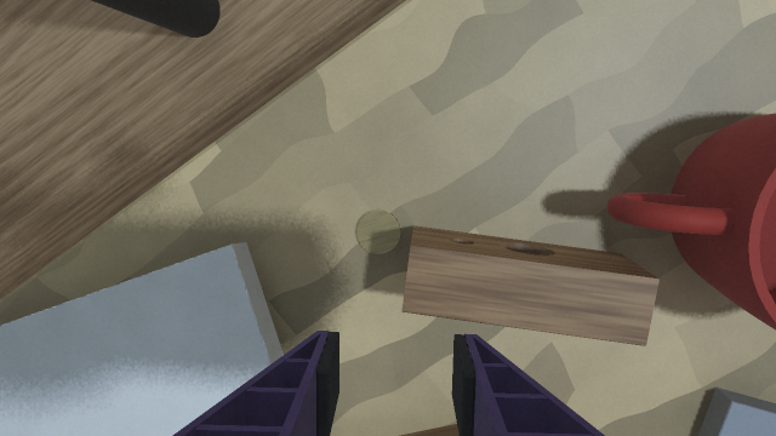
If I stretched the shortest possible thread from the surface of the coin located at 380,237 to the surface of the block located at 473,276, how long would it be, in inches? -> ~0.2 in.
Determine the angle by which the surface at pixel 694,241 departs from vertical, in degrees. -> ~3°.
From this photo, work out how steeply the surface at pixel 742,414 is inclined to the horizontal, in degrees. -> ~0°.
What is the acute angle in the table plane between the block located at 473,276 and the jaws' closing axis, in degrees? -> ~6°.
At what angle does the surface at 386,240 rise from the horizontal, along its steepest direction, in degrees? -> ~0°.
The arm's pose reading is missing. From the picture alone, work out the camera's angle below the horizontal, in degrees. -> ~81°.
